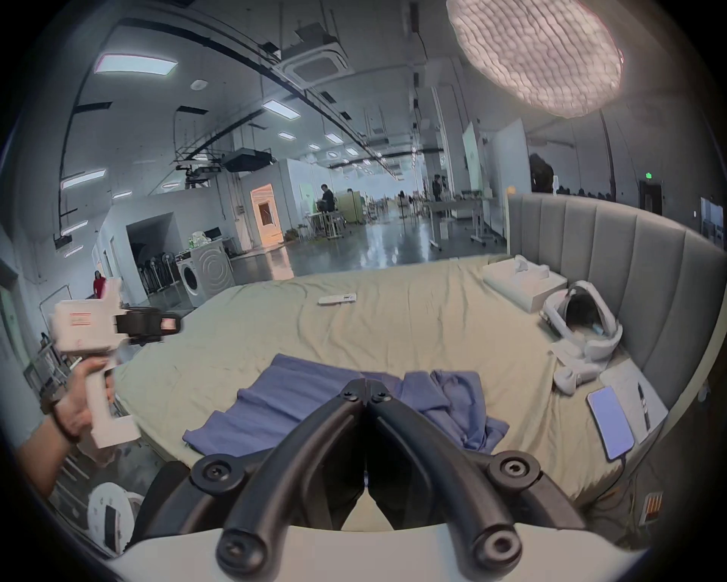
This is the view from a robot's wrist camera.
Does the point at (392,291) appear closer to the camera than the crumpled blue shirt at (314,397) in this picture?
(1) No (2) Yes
(1)
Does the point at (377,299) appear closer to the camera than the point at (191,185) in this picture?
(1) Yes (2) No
(1)
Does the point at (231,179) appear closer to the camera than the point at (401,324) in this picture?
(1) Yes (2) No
(2)
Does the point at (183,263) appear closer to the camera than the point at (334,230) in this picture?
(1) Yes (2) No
(1)
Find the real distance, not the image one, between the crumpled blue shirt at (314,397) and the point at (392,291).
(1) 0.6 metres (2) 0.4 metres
(1)
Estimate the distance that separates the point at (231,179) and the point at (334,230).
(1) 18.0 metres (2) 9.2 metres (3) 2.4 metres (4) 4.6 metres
(4)
